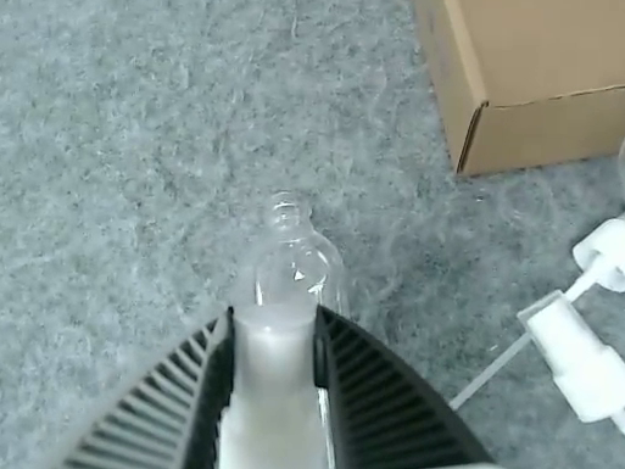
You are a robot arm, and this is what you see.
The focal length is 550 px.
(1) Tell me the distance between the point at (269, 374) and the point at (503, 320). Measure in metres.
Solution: 0.110 metres
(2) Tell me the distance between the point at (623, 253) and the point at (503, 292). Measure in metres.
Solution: 0.042 metres
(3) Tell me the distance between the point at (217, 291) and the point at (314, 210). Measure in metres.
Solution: 0.053 metres
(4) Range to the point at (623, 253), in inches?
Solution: 7.6 inches
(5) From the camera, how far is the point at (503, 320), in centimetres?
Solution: 20.3 centimetres
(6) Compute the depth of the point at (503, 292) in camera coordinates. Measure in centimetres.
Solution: 20.9 centimetres
